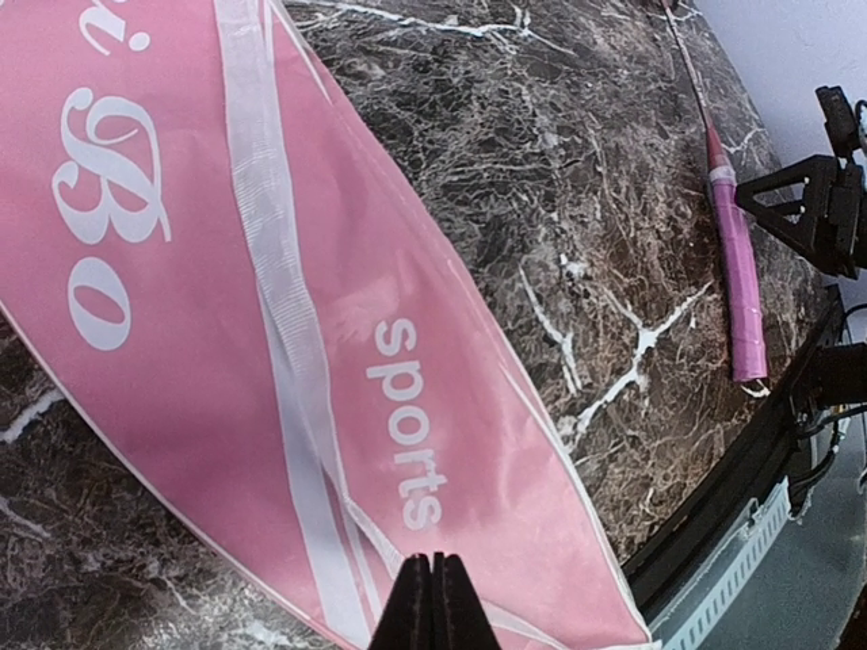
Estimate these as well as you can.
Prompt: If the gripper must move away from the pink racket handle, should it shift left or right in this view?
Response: left

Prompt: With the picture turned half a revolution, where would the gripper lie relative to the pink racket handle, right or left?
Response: right

